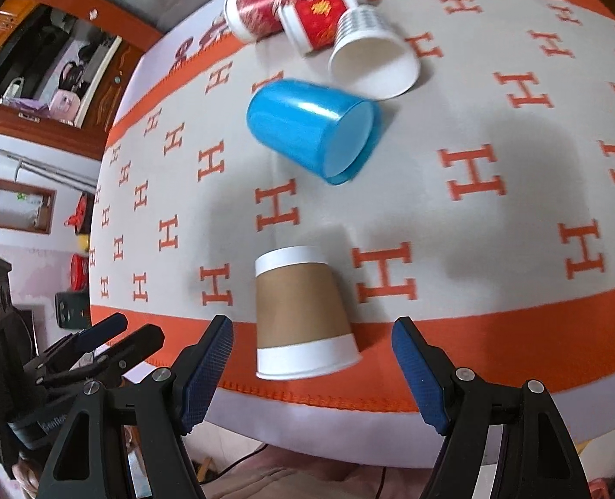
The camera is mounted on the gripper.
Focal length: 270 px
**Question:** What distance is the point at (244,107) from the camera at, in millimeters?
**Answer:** I'd say 289 millimeters.

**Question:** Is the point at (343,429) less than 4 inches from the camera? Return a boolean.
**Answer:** False

